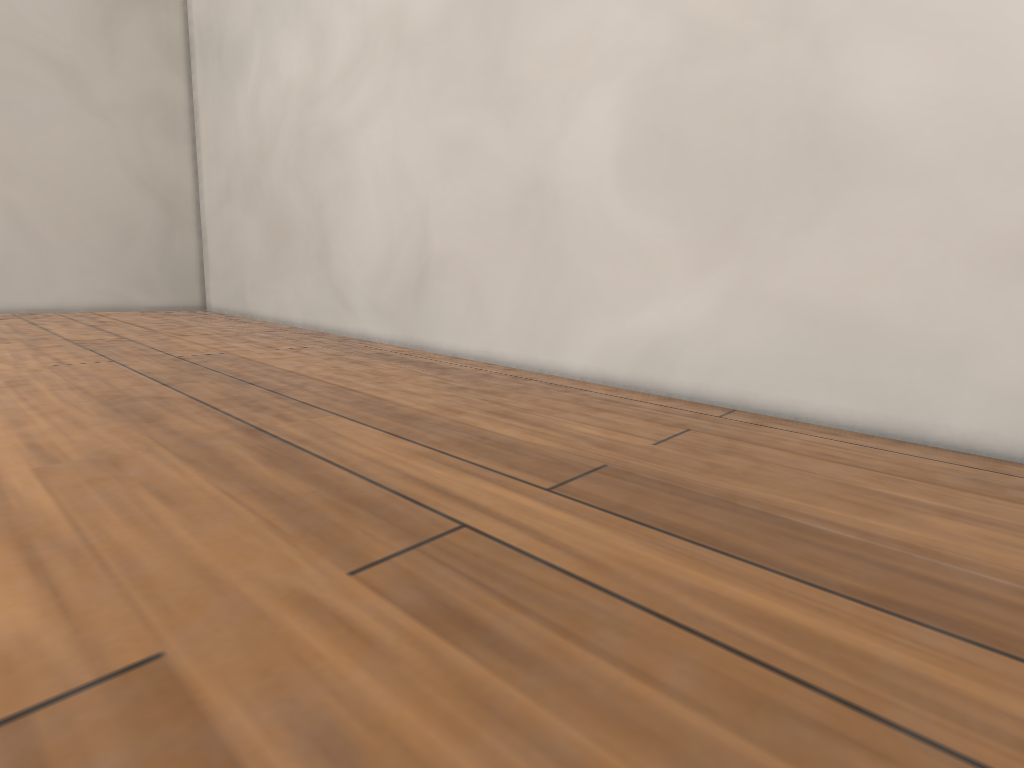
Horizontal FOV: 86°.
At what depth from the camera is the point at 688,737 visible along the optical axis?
296 millimetres

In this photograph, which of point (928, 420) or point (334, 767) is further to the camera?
point (928, 420)

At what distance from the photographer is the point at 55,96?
2.237 metres

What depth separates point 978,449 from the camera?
2.777 feet

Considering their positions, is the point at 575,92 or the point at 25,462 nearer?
the point at 25,462

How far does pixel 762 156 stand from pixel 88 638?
113.2 cm

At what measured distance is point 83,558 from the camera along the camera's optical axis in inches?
17.55

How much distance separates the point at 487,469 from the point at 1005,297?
799mm

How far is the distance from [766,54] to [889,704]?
1037 mm

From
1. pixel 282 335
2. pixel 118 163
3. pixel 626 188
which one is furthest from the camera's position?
pixel 118 163

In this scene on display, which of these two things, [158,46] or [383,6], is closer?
[383,6]

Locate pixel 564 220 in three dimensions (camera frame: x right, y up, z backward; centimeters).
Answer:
(12.4, 38.7, -129.9)

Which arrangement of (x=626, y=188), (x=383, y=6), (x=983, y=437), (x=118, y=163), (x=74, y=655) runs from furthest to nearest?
(x=118, y=163) → (x=383, y=6) → (x=626, y=188) → (x=983, y=437) → (x=74, y=655)

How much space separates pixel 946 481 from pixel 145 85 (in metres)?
3.168

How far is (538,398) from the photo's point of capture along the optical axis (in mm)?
1106

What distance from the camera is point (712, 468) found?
731 millimetres

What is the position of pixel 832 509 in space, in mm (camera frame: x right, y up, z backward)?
(358, -140, -612)

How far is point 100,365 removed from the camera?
1.246 meters

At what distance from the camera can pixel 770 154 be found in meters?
0.990

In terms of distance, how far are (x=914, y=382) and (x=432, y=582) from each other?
0.863 metres

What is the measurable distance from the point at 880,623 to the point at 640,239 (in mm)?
912

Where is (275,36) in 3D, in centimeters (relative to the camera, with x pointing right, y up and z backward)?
(-88.4, 129.9, -205.1)

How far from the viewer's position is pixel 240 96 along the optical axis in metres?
2.287
